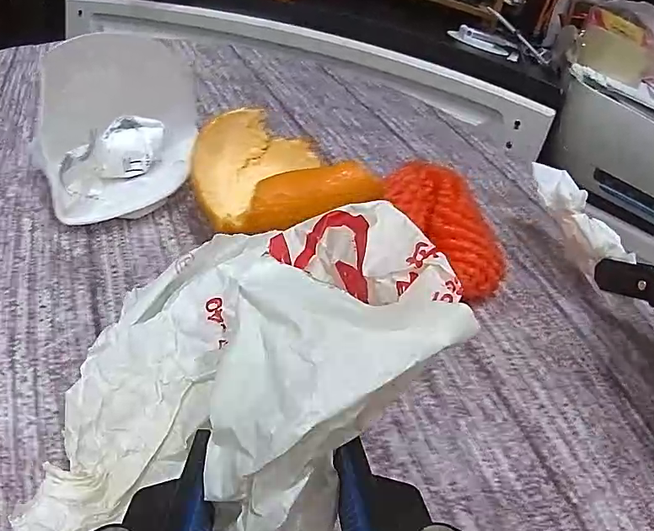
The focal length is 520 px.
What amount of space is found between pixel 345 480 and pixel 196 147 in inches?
8.13

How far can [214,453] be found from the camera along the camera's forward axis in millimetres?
100

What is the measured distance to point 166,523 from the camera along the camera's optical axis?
77mm

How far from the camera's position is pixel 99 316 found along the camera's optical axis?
0.692ft

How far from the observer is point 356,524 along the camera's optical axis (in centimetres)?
8.2

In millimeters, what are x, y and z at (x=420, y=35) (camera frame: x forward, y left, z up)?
(643, -131, 310)

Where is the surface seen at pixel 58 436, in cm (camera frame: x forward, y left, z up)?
(16.2, 9.7, -6.1)

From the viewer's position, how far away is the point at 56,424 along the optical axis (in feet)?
0.545

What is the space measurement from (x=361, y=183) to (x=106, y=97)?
151mm

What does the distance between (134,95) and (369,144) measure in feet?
0.635

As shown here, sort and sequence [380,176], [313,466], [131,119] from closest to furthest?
[313,466], [131,119], [380,176]

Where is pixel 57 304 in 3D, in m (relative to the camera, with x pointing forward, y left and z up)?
(0.211, 0.121, -0.016)

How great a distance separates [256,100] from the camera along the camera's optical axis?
0.430 meters

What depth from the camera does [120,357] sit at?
13.0cm

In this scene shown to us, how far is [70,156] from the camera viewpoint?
0.774 ft

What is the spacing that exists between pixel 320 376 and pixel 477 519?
0.392ft

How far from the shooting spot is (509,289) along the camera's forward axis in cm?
29.4

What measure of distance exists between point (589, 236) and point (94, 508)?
0.295m

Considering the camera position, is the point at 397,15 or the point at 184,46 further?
the point at 397,15

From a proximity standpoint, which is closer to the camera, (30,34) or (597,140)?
(597,140)

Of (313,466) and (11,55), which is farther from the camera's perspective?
(11,55)

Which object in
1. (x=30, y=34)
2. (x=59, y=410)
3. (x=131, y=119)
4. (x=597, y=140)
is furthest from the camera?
(x=30, y=34)

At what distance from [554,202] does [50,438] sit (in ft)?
0.993
